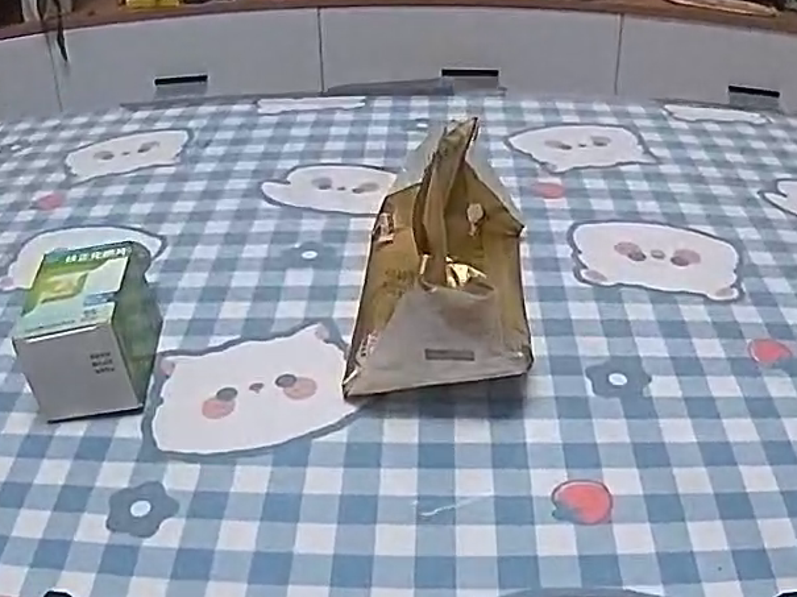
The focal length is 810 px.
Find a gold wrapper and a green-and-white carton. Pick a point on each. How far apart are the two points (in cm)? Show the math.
Gold wrapper: pixel (438, 315), depth ≈ 31.9 cm
Green-and-white carton: pixel (86, 327), depth ≈ 32.1 cm
Offset in the image plane ≈ 14.8 cm
Depth offset = 32.1 − 31.9 = 0.2 cm
Distance = √(offset in the image plane² + depth offset²) = √(14.8² + 0.2²) = 14.8 cm
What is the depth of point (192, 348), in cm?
38.9
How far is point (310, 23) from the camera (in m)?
1.428
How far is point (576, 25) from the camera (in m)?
1.422
